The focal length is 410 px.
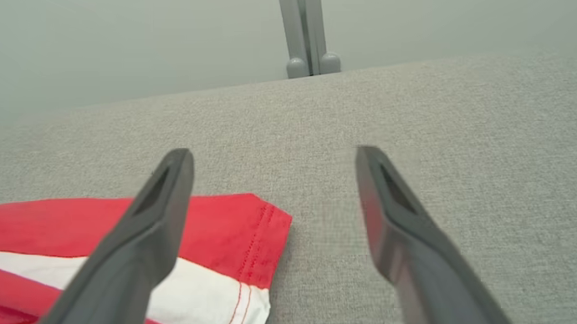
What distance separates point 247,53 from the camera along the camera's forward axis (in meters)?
0.845

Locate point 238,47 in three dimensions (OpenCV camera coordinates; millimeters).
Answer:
(-103, -239, 836)

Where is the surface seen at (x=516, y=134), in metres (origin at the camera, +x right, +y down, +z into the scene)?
(0.175, -0.021, 0.326)

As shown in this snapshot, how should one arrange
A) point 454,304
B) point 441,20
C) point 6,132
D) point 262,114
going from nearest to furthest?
point 454,304 < point 262,114 < point 6,132 < point 441,20

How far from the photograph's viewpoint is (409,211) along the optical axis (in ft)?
0.289

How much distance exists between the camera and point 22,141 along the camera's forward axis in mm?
452

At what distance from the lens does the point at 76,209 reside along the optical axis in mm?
276

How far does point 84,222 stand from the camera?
263 millimetres

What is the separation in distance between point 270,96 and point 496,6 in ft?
1.834

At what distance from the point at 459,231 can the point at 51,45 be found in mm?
898

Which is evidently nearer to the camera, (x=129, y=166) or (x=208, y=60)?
(x=129, y=166)

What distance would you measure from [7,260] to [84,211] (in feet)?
0.210

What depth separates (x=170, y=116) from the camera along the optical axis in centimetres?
44.3

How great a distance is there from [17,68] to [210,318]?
936 millimetres

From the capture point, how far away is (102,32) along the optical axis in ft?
2.692

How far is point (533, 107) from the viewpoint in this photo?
353mm

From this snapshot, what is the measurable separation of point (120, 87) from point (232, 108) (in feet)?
1.893

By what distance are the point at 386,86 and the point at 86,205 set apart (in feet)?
0.997

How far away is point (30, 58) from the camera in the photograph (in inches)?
33.88

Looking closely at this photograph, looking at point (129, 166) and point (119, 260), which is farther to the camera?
point (129, 166)

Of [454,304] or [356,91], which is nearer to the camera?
[454,304]

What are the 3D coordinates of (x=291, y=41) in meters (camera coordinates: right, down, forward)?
(0.006, -0.247, 0.827)

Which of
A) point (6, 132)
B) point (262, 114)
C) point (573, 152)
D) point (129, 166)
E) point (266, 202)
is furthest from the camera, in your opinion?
point (6, 132)
